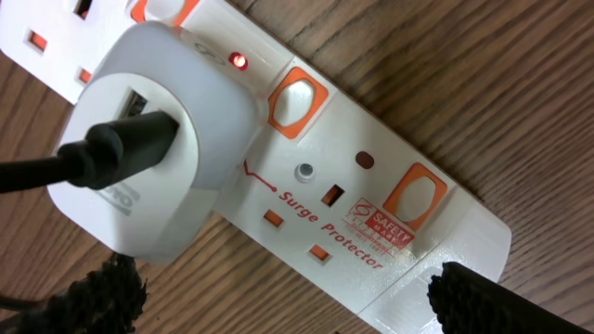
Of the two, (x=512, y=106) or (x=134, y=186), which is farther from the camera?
(x=512, y=106)

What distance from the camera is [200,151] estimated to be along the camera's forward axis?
0.240 ft

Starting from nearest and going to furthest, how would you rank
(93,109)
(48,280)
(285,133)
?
(93,109) → (285,133) → (48,280)

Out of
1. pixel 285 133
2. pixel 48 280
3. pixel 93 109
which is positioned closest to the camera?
pixel 93 109

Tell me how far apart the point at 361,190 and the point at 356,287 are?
0.040 m

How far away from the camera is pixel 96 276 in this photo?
76 millimetres

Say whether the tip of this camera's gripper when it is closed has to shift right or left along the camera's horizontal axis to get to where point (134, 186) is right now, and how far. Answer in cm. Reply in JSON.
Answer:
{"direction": "left", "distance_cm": 4.2}

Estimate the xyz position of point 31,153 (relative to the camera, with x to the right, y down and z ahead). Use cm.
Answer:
(-13.5, -0.6, 15.3)

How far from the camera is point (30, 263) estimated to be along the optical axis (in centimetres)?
17.7

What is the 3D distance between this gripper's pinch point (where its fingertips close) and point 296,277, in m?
0.060

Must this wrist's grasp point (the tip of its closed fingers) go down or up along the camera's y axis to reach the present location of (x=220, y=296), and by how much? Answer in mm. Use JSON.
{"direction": "down", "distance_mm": 36}

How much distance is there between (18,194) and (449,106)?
219 millimetres

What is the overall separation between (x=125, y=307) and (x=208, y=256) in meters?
0.072

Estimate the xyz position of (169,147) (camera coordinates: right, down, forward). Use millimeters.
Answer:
(-30, -5, 73)

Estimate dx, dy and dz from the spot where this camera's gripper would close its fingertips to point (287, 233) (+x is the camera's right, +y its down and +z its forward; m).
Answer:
(-0.002, -0.009, 0.019)

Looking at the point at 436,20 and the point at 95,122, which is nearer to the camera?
the point at 95,122

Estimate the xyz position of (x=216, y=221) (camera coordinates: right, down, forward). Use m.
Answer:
(-0.038, 0.027, 0.148)

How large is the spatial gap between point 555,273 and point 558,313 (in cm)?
2.1

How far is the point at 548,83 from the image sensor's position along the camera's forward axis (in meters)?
0.109

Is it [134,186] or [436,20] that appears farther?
[436,20]

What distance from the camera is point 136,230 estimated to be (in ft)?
0.270

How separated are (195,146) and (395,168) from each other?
67 millimetres

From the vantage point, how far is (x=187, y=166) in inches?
2.92

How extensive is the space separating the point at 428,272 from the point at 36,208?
0.198 metres

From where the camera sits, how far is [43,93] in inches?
5.59

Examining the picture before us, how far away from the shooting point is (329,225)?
110 millimetres

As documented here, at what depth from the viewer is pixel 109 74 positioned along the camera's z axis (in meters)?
0.072
